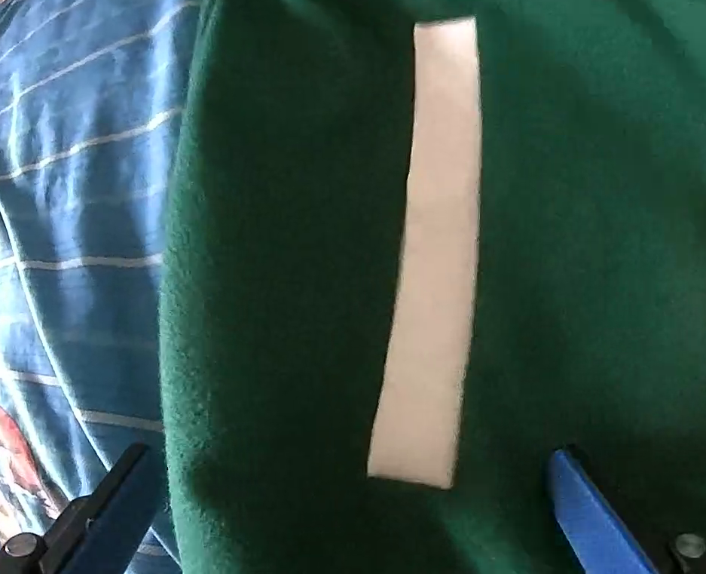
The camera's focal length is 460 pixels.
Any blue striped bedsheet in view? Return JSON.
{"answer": true}

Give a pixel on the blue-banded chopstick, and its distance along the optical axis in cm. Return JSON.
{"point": null, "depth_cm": null}

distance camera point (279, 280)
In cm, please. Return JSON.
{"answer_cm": 12.9}

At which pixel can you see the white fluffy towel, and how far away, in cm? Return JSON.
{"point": null, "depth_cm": null}

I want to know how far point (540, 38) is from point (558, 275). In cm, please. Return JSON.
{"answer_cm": 8.3}

